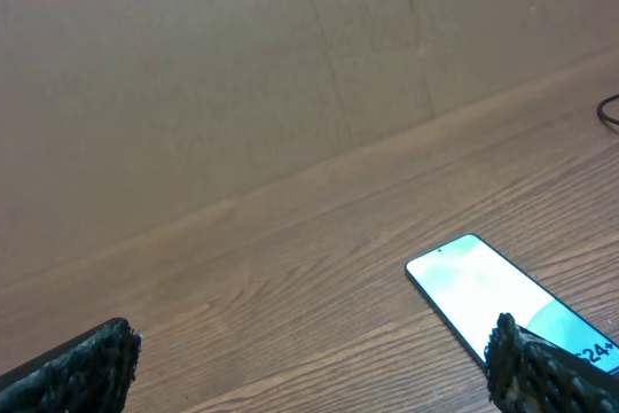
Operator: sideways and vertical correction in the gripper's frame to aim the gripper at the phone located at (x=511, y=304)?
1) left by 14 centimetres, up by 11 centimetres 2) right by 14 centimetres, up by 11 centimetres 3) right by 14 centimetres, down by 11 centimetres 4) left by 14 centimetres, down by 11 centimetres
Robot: 3
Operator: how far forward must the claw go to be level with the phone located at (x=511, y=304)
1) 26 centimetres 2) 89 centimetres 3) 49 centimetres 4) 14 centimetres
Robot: 4
